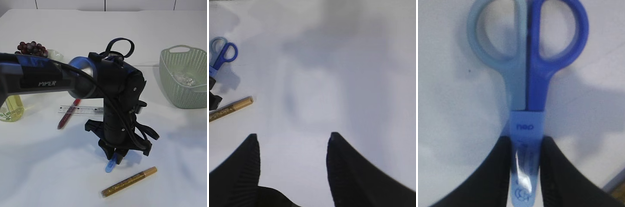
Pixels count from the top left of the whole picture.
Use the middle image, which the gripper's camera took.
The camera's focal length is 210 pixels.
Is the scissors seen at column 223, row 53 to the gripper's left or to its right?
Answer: left
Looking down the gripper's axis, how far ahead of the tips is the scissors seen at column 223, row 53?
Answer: 28.3 cm
